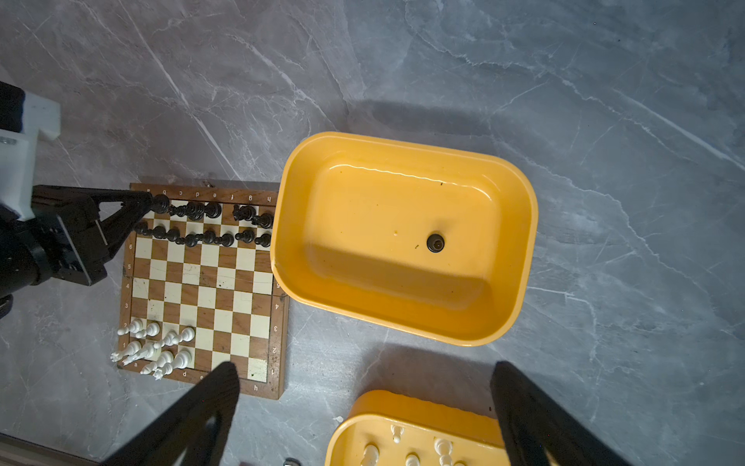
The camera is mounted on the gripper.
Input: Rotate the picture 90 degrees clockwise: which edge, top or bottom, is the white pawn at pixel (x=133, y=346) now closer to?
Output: Top.
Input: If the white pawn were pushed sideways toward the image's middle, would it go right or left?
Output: Right.
